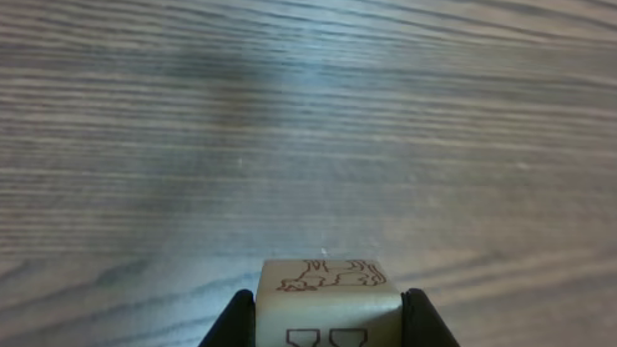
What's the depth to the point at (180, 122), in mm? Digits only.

178

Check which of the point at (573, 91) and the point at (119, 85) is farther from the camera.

point at (573, 91)

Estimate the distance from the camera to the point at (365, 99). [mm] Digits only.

187

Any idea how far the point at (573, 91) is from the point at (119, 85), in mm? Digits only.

217

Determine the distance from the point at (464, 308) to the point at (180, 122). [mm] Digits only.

173

